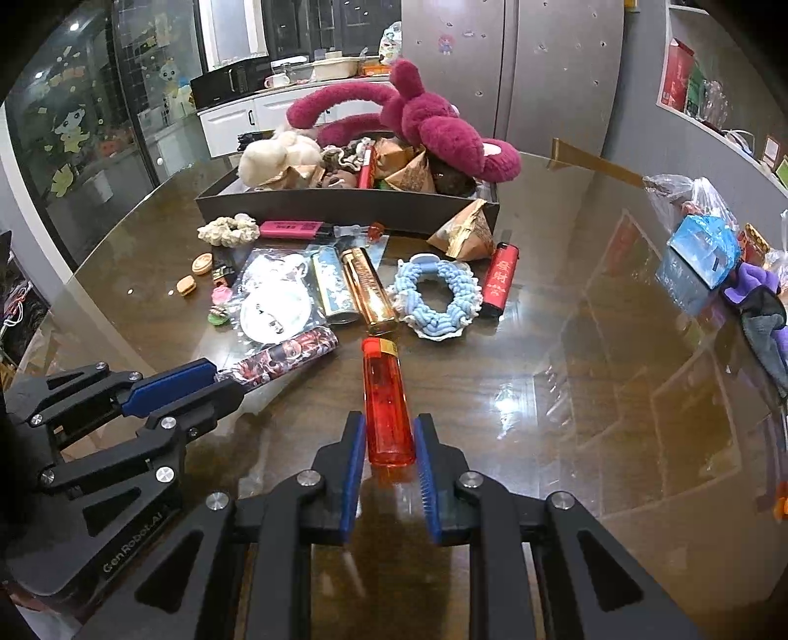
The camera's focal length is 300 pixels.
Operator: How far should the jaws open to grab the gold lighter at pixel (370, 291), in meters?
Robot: 0.022 meters
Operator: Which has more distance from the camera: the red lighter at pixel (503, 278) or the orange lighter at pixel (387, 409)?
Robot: the red lighter
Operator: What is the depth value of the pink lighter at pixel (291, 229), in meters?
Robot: 0.256 meters
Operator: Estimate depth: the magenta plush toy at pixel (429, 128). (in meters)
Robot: 0.230 meters
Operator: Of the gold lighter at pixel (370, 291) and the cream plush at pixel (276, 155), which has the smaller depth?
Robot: the gold lighter
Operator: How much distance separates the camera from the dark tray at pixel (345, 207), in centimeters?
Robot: 24.7 centimeters
